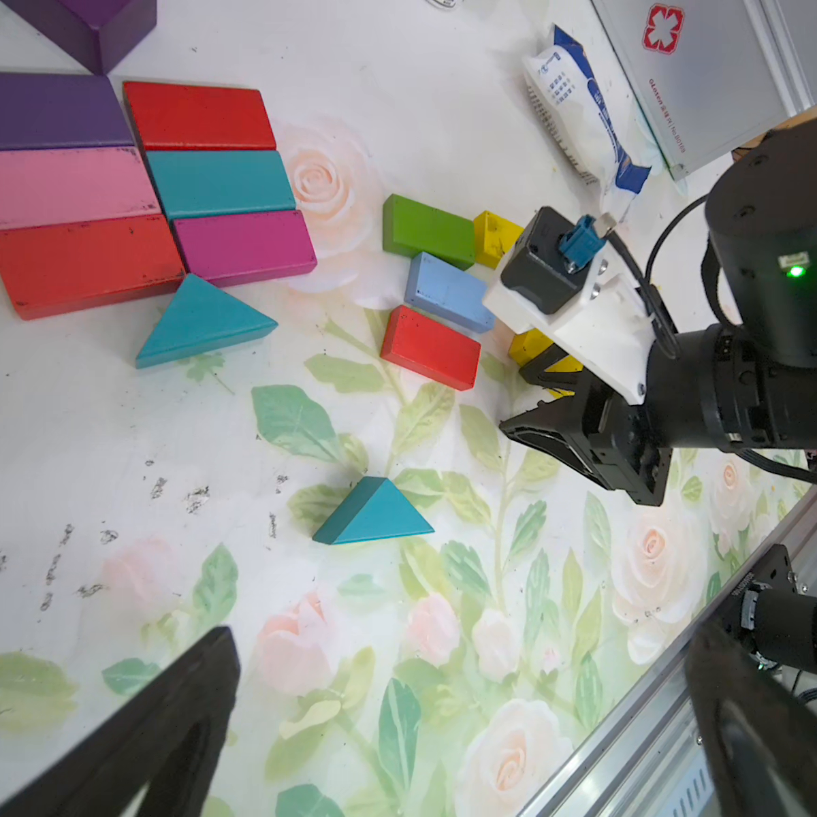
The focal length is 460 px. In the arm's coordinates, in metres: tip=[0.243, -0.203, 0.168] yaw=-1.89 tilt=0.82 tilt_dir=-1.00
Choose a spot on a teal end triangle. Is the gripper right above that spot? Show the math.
Teal end triangle: pixel (207, 321)
Where the gripper would land: (286, 544)
Gap right in the image ≈ -0.043 m
Gap up in the image ≈ 0.094 m
Image right, in the arm's axes = (cos(yaw), sin(yaw)) = (cos(-1.89), sin(-1.89)) = (-0.314, -0.949)
Image up, in the arm's axes = (-sin(yaw), cos(yaw)) = (0.949, -0.314)
Move = gap right * image right + gap up * image up = -0.043 * (-0.314, -0.949) + 0.094 * (0.949, -0.314) = (0.103, 0.011) m
New position = tip + move = (0.243, -0.203) + (0.103, 0.011) = (0.346, -0.192) m
Length of the move = sqrt(0.103^2 + 0.011^2) = 0.104 m
Lined up (within 0.02 m)? 0.104 >= 0.02, so no
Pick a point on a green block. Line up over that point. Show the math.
Green block: pixel (421, 228)
Where the gripper would land: (286, 544)
Gap right in the image ≈ 0.071 m
Gap up in the image ≈ 0.174 m
Image right, in the arm's axes = (cos(yaw), sin(yaw)) = (cos(-1.89), sin(-1.89)) = (-0.314, -0.949)
Image up, in the arm's axes = (-sin(yaw), cos(yaw)) = (0.949, -0.314)
Move = gap right * image right + gap up * image up = 0.071 * (-0.314, -0.949) + 0.174 * (0.949, -0.314) = (0.143, -0.122) m
New position = tip + move = (0.243, -0.203) + (0.143, -0.122) = (0.386, -0.325) m
Length of the move = sqrt(0.143^2 + (-0.122)^2) = 0.188 m
Lined up already (within 0.02 m)? 0.188 >= 0.02, so no
